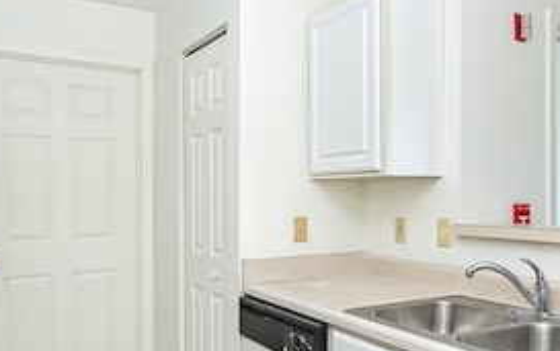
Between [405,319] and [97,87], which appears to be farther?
[97,87]

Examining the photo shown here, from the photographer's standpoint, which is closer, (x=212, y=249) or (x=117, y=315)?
(x=212, y=249)

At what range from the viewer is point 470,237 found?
83.2 inches

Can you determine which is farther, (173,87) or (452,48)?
(173,87)

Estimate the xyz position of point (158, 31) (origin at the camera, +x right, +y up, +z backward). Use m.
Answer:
(-0.68, 0.80, -3.38)

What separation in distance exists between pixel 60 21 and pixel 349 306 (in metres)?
2.33

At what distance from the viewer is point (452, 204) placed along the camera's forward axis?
221cm

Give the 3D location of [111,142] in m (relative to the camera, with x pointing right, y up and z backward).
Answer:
(-0.97, 0.17, -3.37)

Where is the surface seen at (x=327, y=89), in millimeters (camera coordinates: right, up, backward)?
(195, 339, -2371)

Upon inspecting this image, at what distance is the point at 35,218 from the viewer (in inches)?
124

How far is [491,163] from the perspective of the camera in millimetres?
2265

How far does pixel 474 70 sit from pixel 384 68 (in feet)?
1.28

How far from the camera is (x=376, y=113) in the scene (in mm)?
2137

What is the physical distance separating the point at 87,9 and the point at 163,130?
768 millimetres

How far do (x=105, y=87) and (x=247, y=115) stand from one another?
131 cm

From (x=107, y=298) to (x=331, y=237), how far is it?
4.90 ft

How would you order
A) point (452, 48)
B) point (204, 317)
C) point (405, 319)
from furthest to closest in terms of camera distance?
point (204, 317)
point (452, 48)
point (405, 319)

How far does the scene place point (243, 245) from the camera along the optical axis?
7.77 ft

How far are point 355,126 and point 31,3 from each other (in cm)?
198

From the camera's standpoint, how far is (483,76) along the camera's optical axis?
2.27m

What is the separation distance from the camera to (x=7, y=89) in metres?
3.14

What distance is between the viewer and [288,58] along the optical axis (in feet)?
8.32

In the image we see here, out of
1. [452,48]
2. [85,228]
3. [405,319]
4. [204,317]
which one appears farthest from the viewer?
[85,228]
